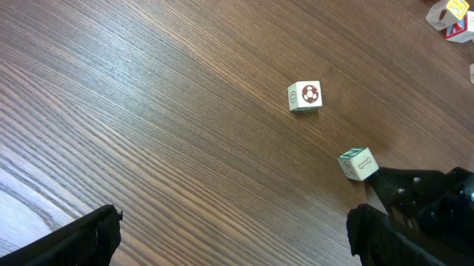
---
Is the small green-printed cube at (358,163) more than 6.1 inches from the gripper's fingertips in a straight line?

yes

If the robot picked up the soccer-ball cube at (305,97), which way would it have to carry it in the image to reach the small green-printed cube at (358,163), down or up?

down

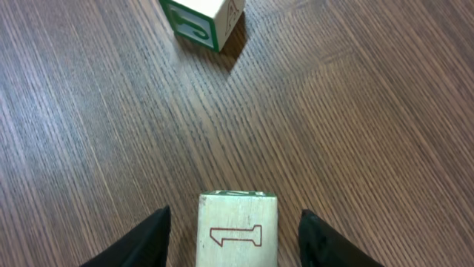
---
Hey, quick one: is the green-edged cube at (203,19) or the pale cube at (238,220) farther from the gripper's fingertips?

the green-edged cube

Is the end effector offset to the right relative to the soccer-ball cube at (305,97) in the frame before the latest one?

no

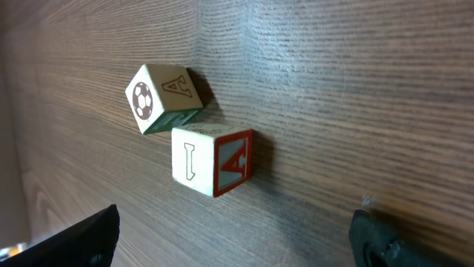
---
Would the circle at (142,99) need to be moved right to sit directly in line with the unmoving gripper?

yes

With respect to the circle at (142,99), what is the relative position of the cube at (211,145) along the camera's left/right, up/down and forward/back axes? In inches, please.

right 1.6 inches, then down 1.0 inches, then back 1.1 inches

